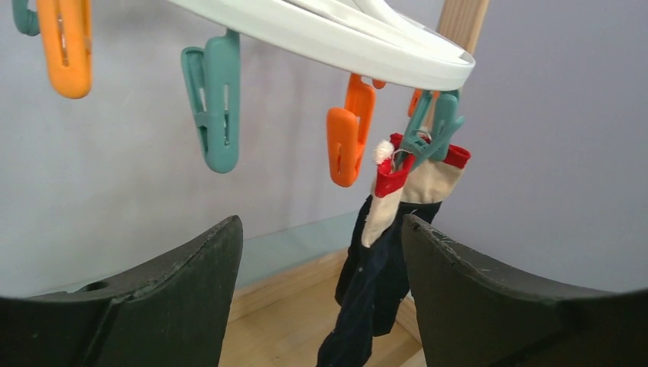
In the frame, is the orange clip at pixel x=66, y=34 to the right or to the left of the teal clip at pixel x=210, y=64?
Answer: left
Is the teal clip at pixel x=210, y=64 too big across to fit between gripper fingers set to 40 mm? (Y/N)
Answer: N
